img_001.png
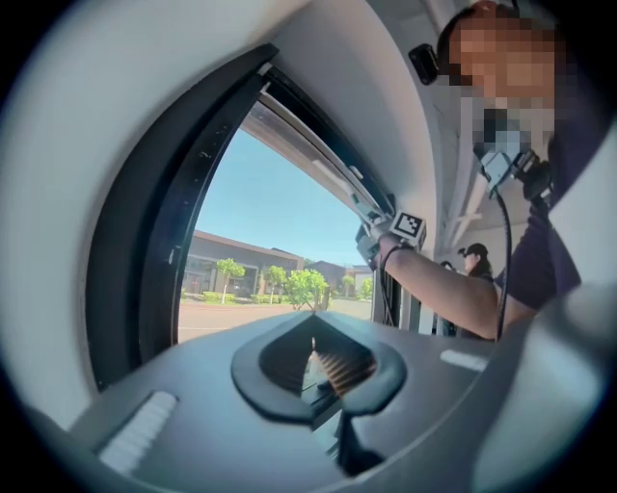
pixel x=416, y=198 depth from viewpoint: 76.7 cm
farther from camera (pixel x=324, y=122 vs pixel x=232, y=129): Pixel x=324, y=122
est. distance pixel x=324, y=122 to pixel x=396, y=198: 70.1 cm
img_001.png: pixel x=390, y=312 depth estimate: 59.4 cm
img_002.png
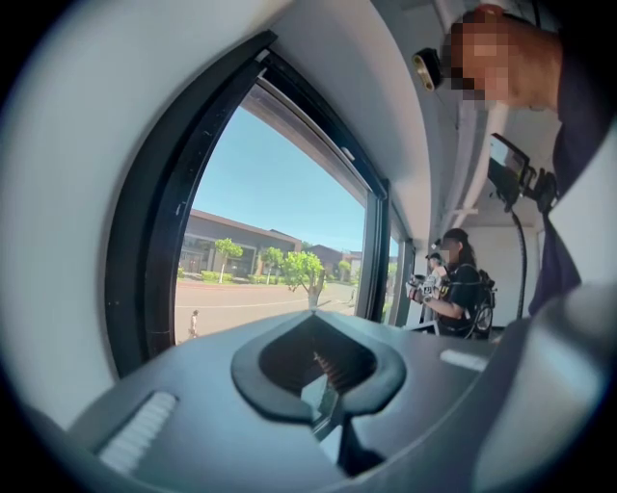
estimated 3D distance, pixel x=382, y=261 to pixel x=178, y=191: 78.1 cm
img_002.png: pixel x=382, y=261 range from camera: 69.4 cm
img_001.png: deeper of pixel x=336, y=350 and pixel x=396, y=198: Pixel x=396, y=198
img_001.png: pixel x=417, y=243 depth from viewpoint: 26.5 cm
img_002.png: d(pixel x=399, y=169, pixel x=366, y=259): 52.5 cm
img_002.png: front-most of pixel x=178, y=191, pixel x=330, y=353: Pixel x=330, y=353
